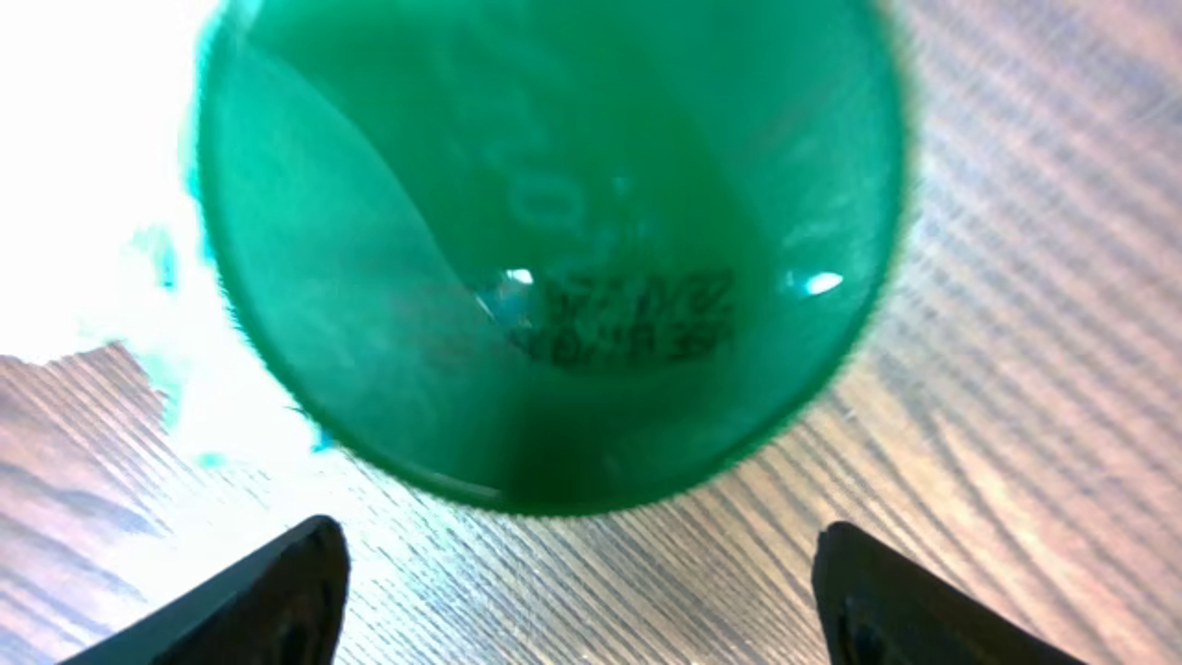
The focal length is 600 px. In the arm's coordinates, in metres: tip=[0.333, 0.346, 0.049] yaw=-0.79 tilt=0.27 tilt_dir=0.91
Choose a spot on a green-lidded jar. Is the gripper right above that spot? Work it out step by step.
Green-lidded jar: pixel (551, 196)
Spot straight below the gripper: (594, 441)
Error right in the image ≈ -0.007 m
Error up in the image ≈ 0.057 m
Image right, in the arm's axes = (cos(yaw), sin(yaw)) = (cos(-0.79), sin(-0.79)) = (0.704, -0.710)
Image up, in the arm's axes = (-sin(yaw), cos(yaw)) = (0.710, 0.704)
Move = error right × image right + error up × image up = -0.007 × (0.704, -0.710) + 0.057 × (0.710, 0.704) = (0.036, 0.045) m
Goal = tip + move = (0.333, 0.346) + (0.036, 0.045) = (0.369, 0.391) m
Length of the move = √(0.036² + 0.045²) = 0.058 m
Lined up (within 0.02 m)? 0.058 ≥ 0.02, so no
